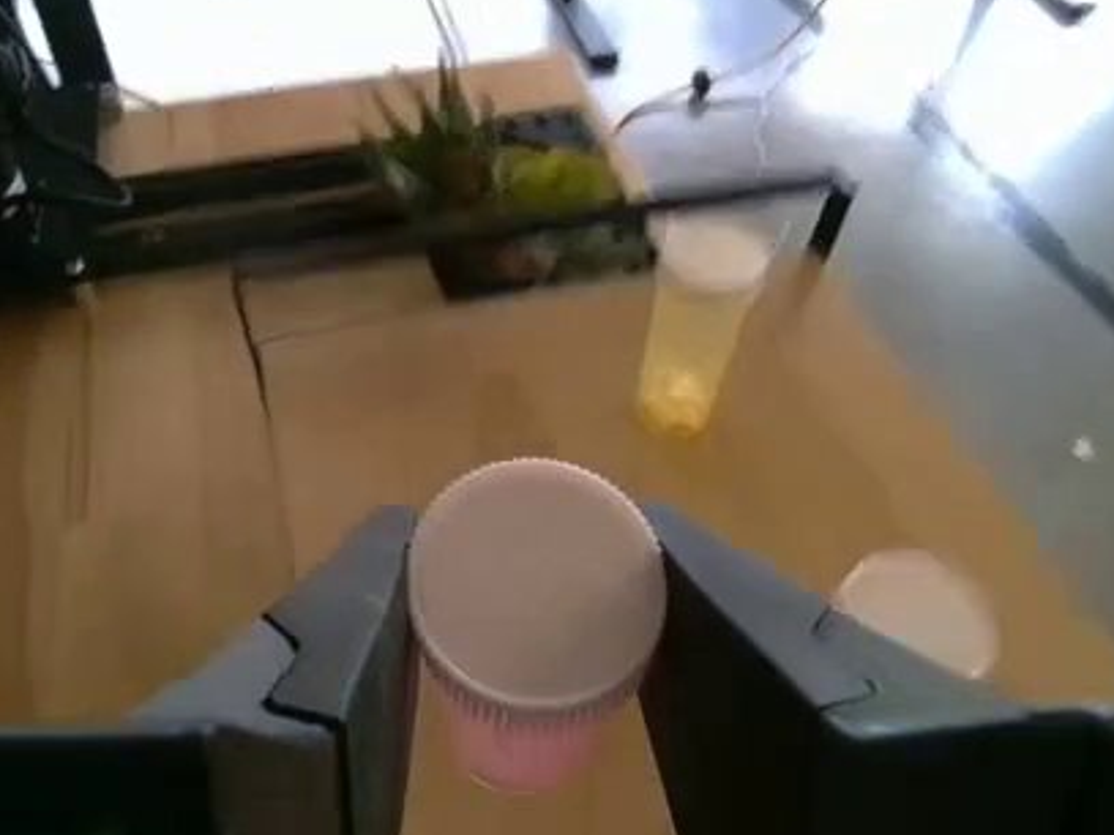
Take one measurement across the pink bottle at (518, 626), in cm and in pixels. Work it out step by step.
Physical size ≈ 2.5 cm
Edge pixels: (424, 658), (665, 577)
Size in the image = √((665 - 424)² + (658 - 577)²) = 254 px
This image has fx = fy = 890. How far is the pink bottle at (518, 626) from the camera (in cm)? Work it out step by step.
Depth = focal length × physical size / size in the image = 890 × 2.5 / 254 = 8.8 cm
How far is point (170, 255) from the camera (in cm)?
52.6
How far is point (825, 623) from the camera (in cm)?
7.3
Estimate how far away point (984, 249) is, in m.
1.820
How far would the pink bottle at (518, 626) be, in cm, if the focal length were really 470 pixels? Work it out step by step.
Depth = focal length × physical size / size in the image = 470 × 2.5 / 254 = 4.6 cm
